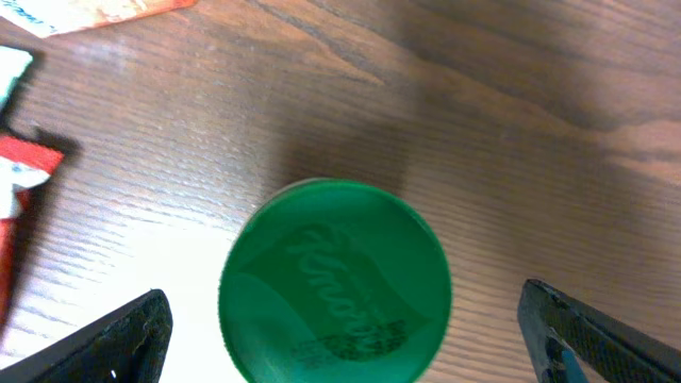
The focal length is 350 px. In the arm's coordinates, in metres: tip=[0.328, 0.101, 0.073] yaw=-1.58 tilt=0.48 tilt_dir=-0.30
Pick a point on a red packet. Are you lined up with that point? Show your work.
Red packet: at (29, 161)
Where the gripper would land: (336, 316)
Gap right in the picture ≈ -0.122 m
Gap up in the picture ≈ 0.049 m
Picture right, in the arm's axes = (cos(yaw), sin(yaw)) = (cos(-1.58), sin(-1.58)) = (-0.009, -1.000)
Picture up, in the arm's axes = (-sin(yaw), cos(yaw)) = (1.000, -0.009)
Move = gap right · picture right + gap up · picture up = -0.122 · (-0.009, -1.000) + 0.049 · (1.000, -0.009) = (0.050, 0.122) m
New position = tip + move = (0.328, 0.101) + (0.050, 0.122) = (0.378, 0.223) m
Length of the move = √(0.050² + 0.122²) = 0.132 m
Lined up (within 0.02 m)? 0.132 ≥ 0.02, so no
